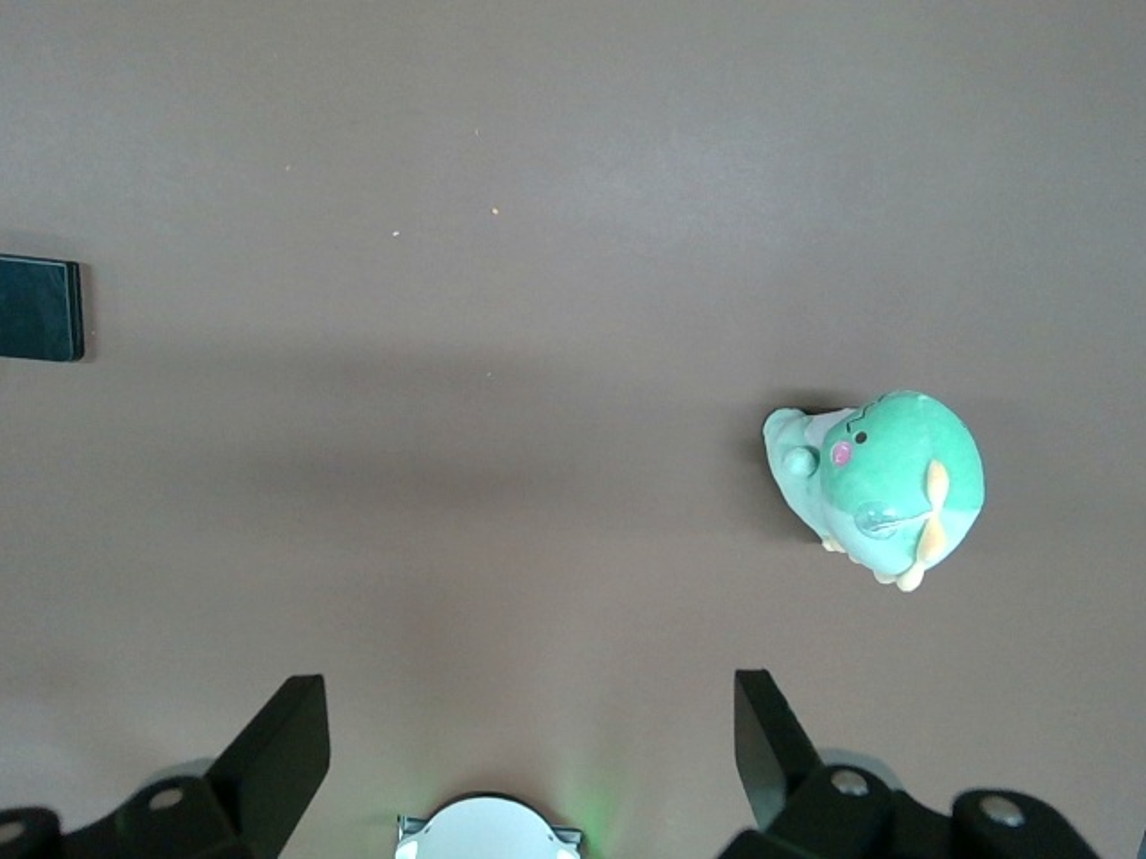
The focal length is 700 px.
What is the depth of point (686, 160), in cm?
55.0
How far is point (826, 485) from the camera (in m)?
0.477
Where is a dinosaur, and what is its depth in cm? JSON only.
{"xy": [881, 485], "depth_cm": 43.9}
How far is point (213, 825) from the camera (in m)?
0.096
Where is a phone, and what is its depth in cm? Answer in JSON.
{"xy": [40, 310], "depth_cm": 56.2}
